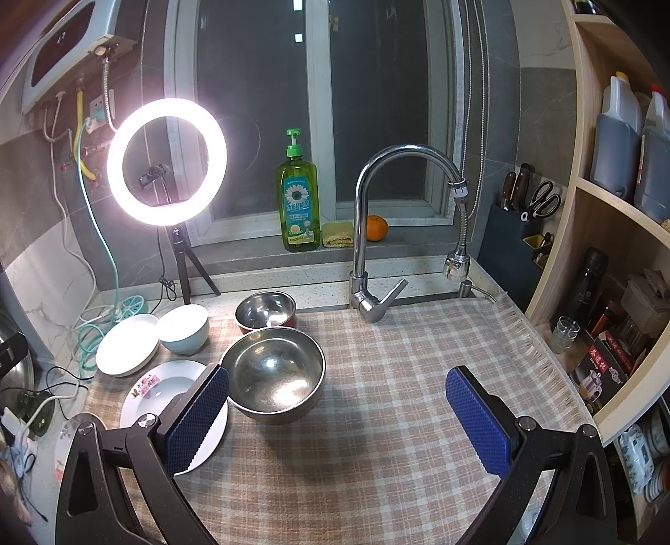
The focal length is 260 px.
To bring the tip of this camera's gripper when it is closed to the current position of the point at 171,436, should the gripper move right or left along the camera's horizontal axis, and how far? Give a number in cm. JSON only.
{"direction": "left", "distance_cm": 5.3}

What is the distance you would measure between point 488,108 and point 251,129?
0.595 m

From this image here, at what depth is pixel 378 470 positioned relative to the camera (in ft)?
0.873

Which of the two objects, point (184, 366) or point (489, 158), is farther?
point (489, 158)

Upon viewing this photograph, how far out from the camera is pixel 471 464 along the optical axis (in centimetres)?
25.5

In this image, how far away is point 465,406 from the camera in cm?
8.6

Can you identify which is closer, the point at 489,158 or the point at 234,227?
the point at 489,158

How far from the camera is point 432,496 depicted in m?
0.229

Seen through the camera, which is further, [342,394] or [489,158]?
[489,158]

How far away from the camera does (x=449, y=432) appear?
0.300 m

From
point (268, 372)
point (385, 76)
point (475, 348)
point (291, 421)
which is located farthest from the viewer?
point (385, 76)

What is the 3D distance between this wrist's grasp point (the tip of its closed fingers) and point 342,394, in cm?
25.8

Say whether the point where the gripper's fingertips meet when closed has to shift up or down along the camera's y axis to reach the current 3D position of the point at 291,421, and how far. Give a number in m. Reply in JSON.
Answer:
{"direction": "down", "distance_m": 0.129}

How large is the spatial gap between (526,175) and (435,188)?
12.25 inches

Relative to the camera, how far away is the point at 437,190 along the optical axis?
2.355 ft

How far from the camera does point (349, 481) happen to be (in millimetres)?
255

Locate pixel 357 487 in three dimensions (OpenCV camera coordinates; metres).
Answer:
(0.026, 0.238, 0.248)

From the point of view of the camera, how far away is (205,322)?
407 millimetres

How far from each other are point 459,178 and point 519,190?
0.933ft

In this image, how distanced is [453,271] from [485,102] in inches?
17.64

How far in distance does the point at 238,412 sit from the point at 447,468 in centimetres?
30.2

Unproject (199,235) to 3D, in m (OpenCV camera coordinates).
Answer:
(-0.394, -0.159, 0.658)

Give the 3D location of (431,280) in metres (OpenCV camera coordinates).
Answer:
(0.245, -0.027, 0.642)

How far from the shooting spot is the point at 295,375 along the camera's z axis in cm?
34.9

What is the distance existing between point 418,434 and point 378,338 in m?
0.188

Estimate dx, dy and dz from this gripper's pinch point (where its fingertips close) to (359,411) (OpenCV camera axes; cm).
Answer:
(3.2, 13.4, 20.8)

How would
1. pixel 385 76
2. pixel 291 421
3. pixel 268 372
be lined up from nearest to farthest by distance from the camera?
pixel 291 421, pixel 268 372, pixel 385 76
